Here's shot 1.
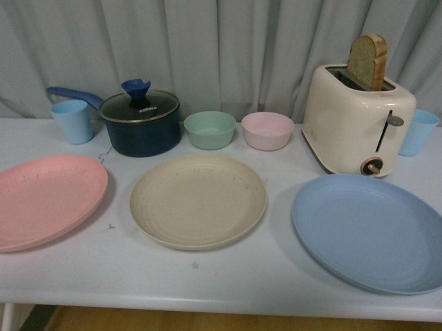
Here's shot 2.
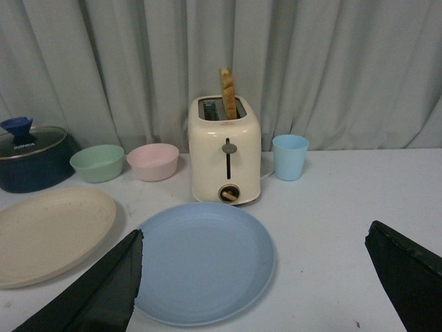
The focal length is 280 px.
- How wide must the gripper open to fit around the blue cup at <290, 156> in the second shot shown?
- That'd be about 0.066 meters.
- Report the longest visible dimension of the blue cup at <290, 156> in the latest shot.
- around 0.105 meters
